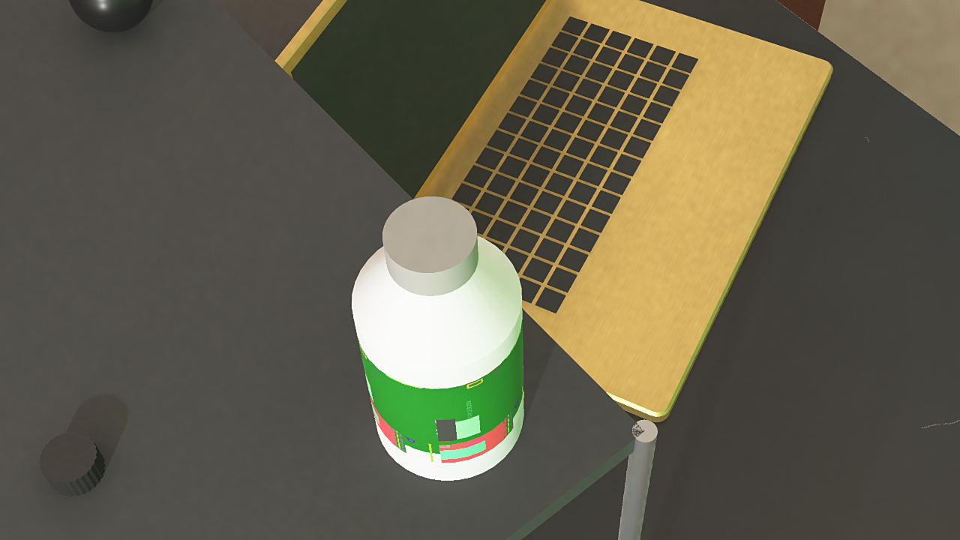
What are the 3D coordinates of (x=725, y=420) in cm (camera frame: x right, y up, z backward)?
(16.2, -9.9, -86.9)

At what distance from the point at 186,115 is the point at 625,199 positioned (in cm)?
42.9

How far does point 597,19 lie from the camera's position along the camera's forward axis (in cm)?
106.4

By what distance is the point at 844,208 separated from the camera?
3.160 ft

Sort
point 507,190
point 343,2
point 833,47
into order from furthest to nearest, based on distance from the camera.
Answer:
point 833,47, point 507,190, point 343,2

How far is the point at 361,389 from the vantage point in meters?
0.520

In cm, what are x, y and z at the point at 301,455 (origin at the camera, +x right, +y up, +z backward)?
(-6.9, -7.1, -50.5)

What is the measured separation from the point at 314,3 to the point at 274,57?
0.067 m

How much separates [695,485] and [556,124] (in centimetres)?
30.5

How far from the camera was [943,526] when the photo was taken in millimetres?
822

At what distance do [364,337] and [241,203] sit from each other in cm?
16.2

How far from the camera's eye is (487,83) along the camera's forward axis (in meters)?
1.013

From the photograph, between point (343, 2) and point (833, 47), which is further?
point (833, 47)

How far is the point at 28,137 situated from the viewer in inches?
23.67

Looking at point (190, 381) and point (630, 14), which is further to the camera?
point (630, 14)

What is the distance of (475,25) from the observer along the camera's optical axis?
0.964 meters

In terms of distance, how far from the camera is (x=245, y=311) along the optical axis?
0.543m
